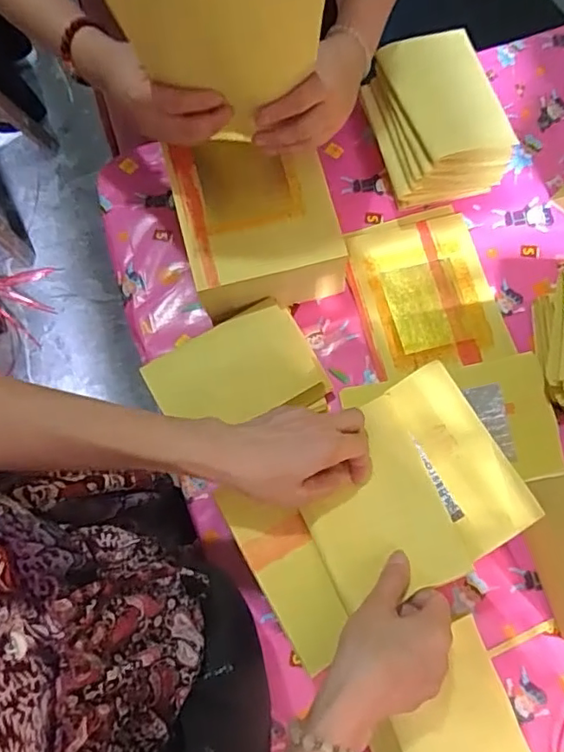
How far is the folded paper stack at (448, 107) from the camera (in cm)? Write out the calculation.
Edge pixels: (408, 38), (465, 198)
Real span: about 20.0 cm
Span in pixels = sqrt((465 - 408)^2 + (198 - 38)^2) = 170 px
Focal length: about 570 px
Distance from the camera = focal length * real span / span in pixels = 570 * 20.0 / 170 = 67.1 cm
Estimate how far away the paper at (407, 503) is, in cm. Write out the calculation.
Edge pixels: (324, 563), (496, 443)
Real span: about 17.6 cm
Span in pixels = sqrt((496 - 324)^2 + (563 - 443)^2) = 210 px
Distance from the camera = focal length * real span / span in pixels = 570 * 17.6 / 210 = 47.8 cm
